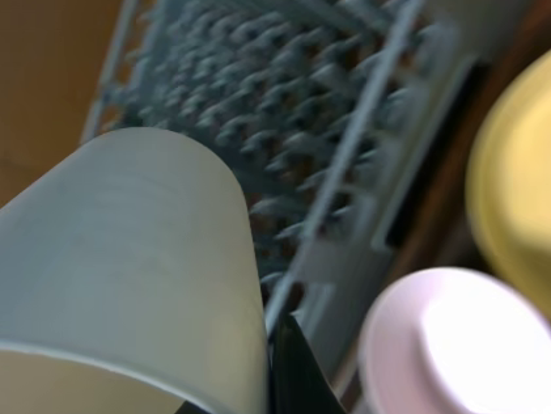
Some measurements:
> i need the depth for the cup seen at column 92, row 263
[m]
0.066 metres
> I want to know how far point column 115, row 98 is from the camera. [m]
0.629 metres
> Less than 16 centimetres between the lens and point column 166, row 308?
Yes
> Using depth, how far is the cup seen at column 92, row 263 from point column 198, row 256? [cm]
2.0 centimetres
